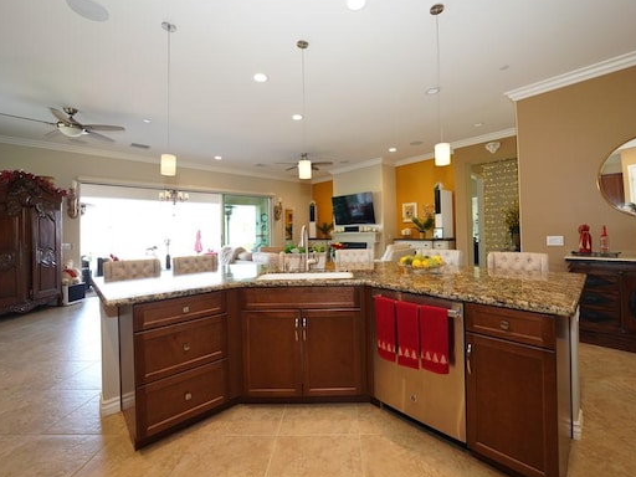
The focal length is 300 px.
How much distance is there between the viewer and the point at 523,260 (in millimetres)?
2592

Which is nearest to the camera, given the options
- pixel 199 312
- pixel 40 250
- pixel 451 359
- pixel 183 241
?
pixel 451 359

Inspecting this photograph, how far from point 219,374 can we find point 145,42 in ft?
9.75

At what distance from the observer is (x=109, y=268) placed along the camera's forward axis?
2.75 meters

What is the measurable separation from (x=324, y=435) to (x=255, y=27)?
3189mm

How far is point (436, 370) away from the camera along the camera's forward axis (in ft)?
5.78

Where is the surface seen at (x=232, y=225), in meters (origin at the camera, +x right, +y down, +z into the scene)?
(-2.44, -0.40, 8.85)

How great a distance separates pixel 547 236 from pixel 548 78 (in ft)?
6.21

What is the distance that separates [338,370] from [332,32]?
2.83 m

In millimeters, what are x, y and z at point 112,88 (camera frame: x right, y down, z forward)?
(-2506, -1843, 3740)

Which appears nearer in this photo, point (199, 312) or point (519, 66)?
point (199, 312)

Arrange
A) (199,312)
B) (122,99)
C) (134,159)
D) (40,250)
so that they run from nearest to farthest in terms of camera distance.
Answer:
(199,312) → (122,99) → (40,250) → (134,159)

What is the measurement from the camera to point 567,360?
4.87ft

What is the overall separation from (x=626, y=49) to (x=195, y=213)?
29.3ft

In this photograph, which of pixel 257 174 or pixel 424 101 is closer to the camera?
pixel 424 101

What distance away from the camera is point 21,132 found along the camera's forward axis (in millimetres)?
5309

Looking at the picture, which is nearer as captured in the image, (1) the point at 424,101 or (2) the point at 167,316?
(2) the point at 167,316

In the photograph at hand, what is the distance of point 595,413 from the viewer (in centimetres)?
203

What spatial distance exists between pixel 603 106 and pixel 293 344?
13.6 ft

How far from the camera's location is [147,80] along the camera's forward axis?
3.52m

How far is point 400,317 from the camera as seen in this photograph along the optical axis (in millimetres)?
1891

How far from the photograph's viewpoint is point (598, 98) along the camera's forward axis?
3.18 meters

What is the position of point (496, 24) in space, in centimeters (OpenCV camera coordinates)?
(155, -186, 247)
